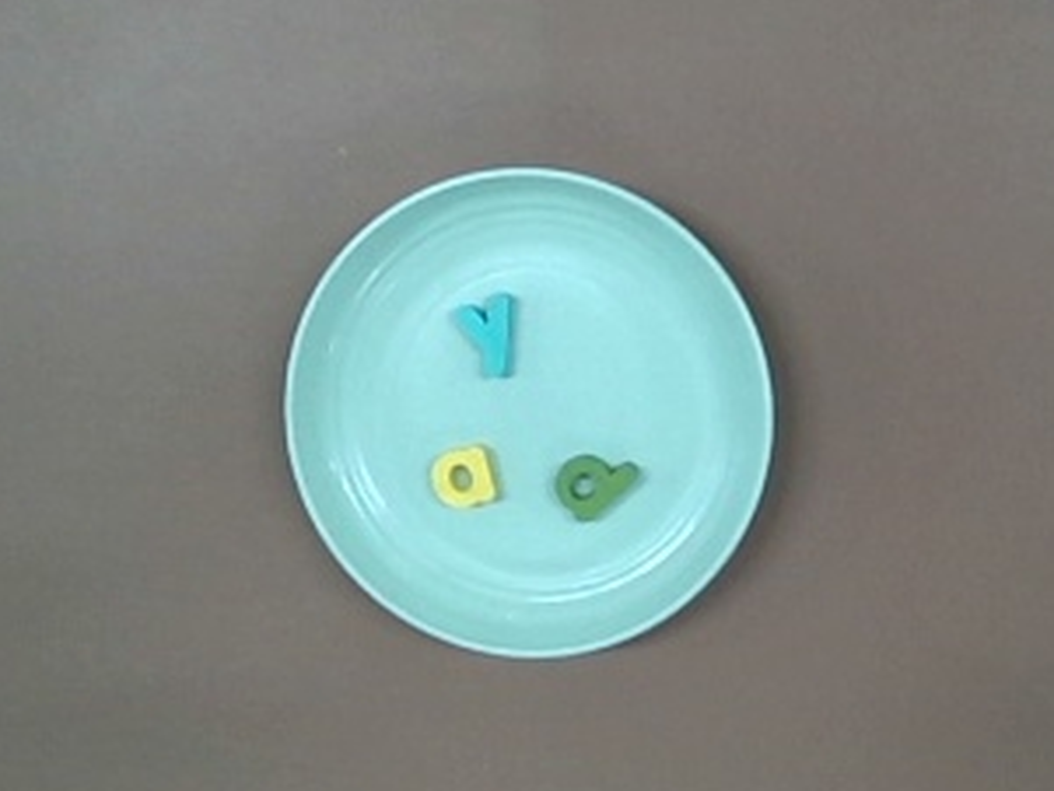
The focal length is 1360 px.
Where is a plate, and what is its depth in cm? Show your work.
Pixel: (632, 376)
Edge pixels: (530, 169), (530, 656)
Apparent size = 656 - 169 = 487 px
Actual size ≈ 20.0 cm
Distance = focal length * actual size / apparent size = 1360 * 20.0 / 487 = 55.9 cm
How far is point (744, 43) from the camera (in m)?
0.55
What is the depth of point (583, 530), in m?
0.57
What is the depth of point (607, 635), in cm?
55.7
